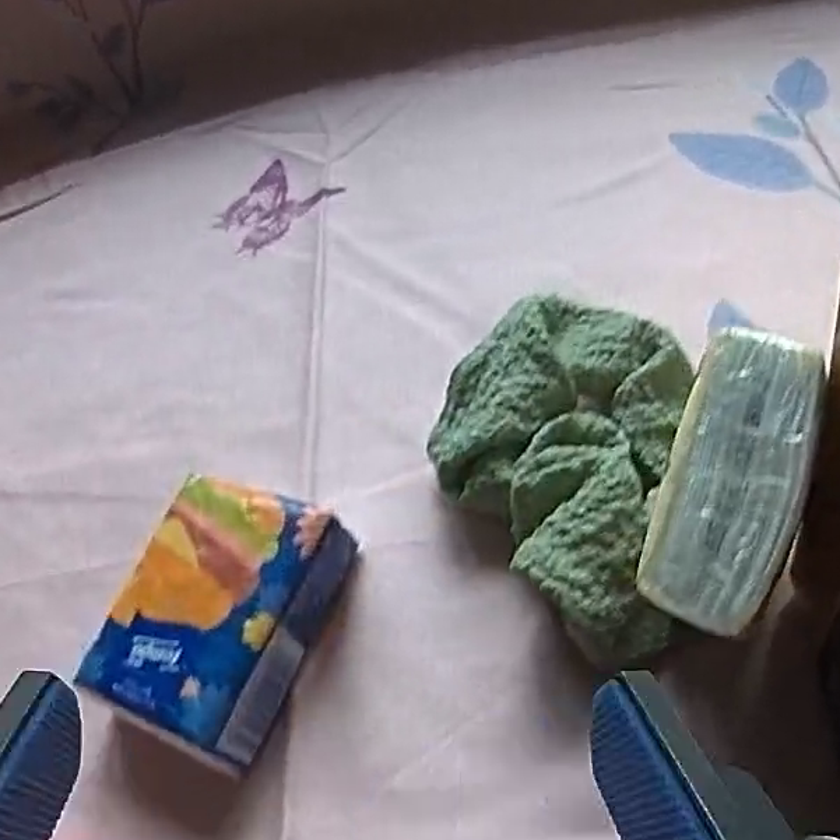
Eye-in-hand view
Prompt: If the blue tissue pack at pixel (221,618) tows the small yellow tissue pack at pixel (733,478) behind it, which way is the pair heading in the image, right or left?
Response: left

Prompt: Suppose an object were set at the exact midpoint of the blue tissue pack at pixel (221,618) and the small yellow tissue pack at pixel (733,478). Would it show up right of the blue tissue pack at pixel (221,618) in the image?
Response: yes

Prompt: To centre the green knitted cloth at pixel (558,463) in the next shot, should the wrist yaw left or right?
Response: right

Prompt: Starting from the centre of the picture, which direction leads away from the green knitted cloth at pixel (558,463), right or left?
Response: left

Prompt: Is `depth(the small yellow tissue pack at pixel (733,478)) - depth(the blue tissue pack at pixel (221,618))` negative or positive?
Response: negative

